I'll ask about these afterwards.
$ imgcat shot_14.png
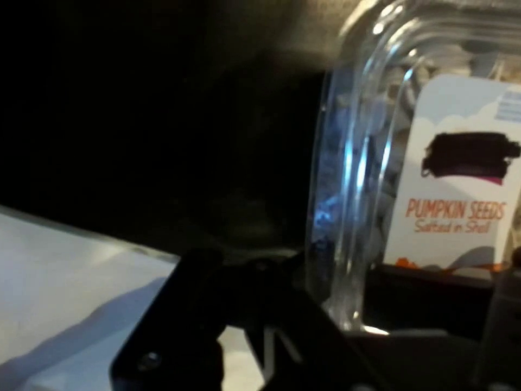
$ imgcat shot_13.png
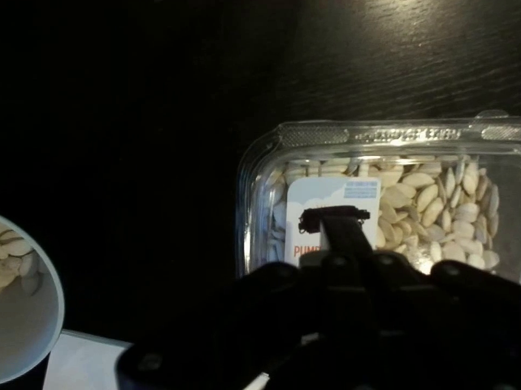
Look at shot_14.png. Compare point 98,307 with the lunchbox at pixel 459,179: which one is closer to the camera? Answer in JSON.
{"value": "lunchbox at pixel 459,179"}
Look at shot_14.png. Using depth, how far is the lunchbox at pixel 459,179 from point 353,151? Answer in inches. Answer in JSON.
{"value_in": 1.4}
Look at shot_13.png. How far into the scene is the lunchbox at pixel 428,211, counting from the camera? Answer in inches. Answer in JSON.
{"value_in": 9.8}
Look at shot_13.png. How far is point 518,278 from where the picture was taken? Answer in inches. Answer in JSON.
{"value_in": 10.5}
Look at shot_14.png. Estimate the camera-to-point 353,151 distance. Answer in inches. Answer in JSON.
{"value_in": 4.8}
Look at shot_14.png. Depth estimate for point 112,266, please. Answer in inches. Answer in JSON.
{"value_in": 6.9}
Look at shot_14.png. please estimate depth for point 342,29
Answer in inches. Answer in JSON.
{"value_in": 6.9}
